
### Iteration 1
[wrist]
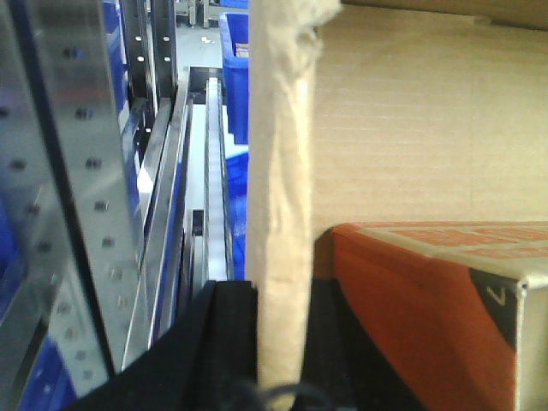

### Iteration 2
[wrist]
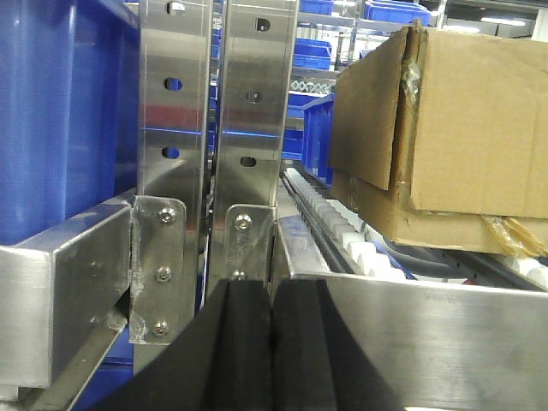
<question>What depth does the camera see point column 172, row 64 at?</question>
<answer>294 millimeters</answer>
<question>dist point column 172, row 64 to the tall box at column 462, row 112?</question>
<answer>254 millimeters</answer>
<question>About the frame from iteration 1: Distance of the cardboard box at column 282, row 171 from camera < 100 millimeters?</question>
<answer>yes</answer>
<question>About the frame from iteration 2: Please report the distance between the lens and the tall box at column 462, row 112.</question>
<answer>377 millimeters</answer>
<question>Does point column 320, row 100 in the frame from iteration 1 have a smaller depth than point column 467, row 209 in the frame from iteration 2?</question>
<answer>yes</answer>
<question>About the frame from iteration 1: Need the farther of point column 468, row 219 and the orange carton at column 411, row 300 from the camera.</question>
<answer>point column 468, row 219</answer>
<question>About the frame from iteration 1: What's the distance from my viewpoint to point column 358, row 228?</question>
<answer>226 millimeters</answer>
